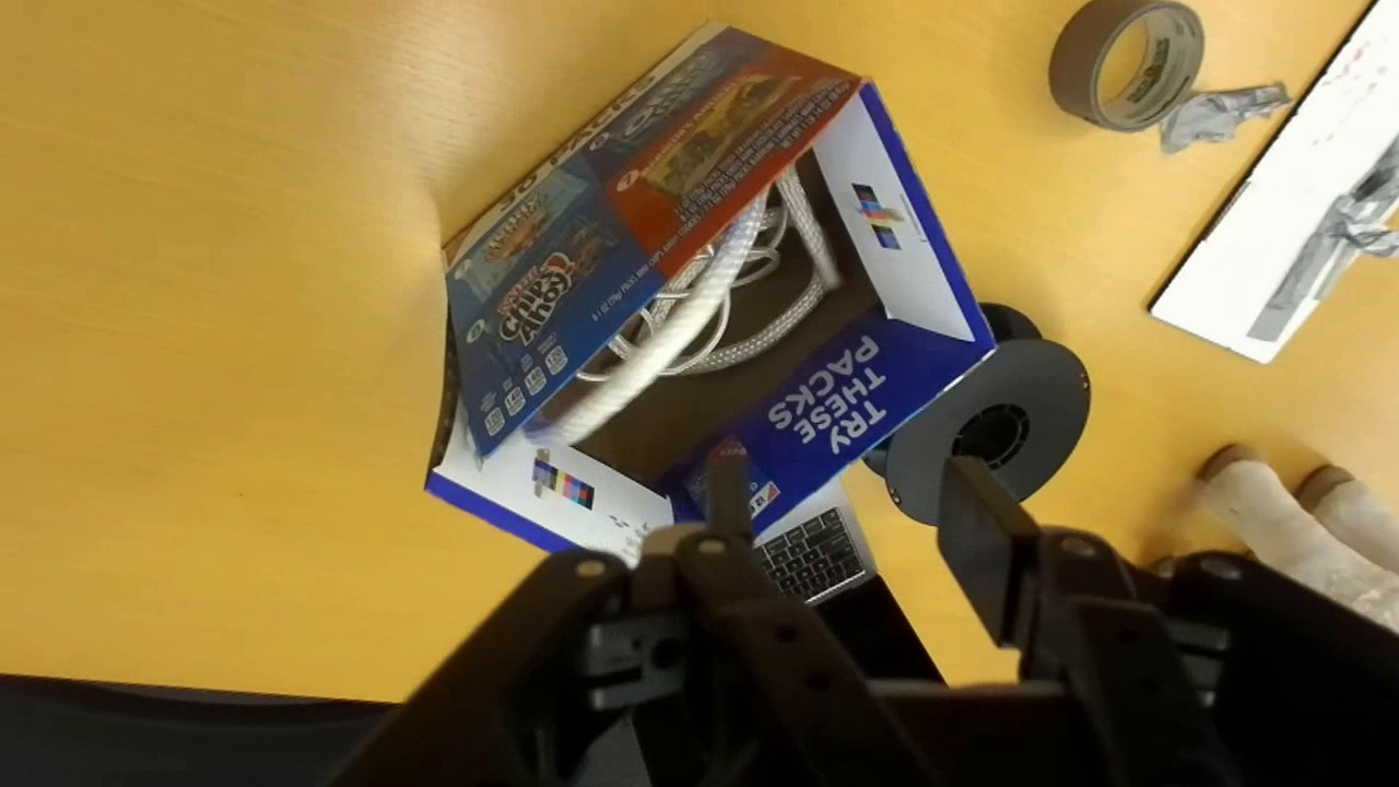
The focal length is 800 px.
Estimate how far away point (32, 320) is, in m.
0.501
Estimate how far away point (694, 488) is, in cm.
49.0
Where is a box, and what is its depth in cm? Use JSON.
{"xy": [740, 110], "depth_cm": 37.9}
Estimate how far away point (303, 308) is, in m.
0.543
